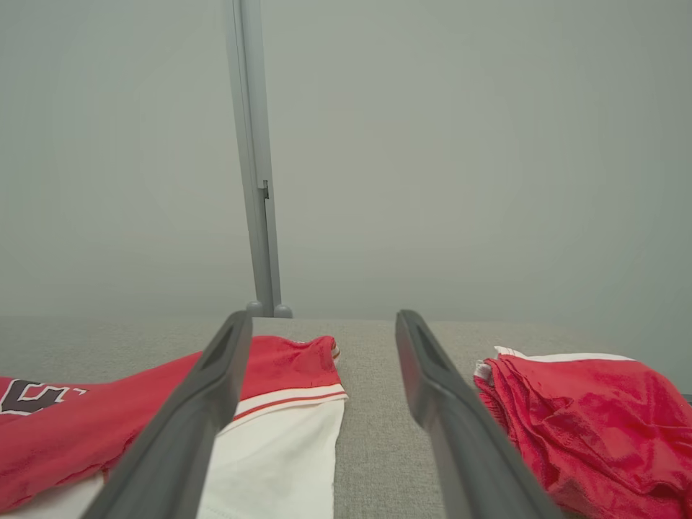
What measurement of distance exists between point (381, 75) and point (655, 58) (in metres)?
0.42

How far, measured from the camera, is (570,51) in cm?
59.6

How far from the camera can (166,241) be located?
2.433ft

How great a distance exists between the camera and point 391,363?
0.36m

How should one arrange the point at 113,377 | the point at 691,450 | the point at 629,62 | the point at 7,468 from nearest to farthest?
1. the point at 7,468
2. the point at 691,450
3. the point at 113,377
4. the point at 629,62

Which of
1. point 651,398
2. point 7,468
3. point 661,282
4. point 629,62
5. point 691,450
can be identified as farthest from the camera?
point 661,282

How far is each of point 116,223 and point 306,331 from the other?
0.57 meters

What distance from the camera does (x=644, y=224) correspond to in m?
0.67

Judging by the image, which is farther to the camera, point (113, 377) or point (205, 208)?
point (205, 208)

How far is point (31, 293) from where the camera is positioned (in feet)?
2.60

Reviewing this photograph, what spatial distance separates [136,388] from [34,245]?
768 mm

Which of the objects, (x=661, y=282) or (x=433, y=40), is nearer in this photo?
(x=433, y=40)

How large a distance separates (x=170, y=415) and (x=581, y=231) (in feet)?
2.55

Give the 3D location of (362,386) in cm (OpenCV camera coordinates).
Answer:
(1.5, 11.7, 32.2)

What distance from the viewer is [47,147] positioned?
683 millimetres

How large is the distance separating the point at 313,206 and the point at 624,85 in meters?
0.54

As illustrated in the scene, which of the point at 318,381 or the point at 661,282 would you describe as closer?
the point at 318,381

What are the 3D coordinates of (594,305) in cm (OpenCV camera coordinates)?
(48.7, 9.1, 72.9)

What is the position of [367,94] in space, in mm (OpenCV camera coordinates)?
(33, -278, 627)

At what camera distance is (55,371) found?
1.068ft

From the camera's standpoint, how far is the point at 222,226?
28.70 inches

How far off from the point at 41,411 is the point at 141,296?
2.054 ft

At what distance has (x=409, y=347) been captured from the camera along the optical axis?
94 millimetres
